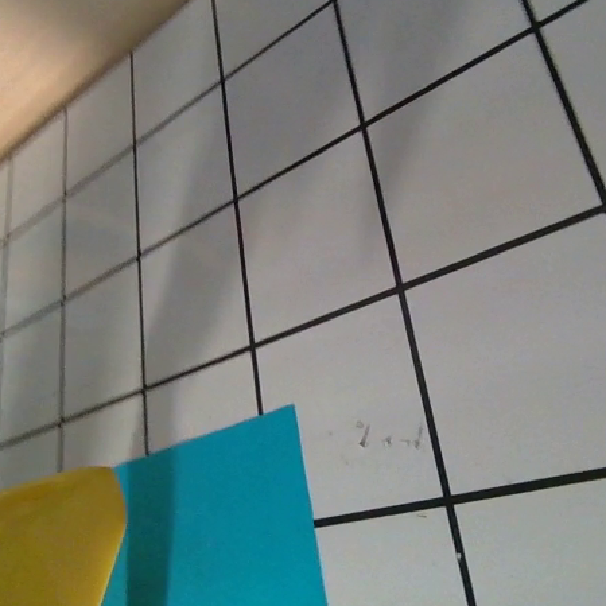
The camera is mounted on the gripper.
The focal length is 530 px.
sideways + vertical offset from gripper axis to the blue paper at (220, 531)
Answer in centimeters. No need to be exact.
left by 8 and down by 18
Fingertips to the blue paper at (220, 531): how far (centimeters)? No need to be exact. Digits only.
24
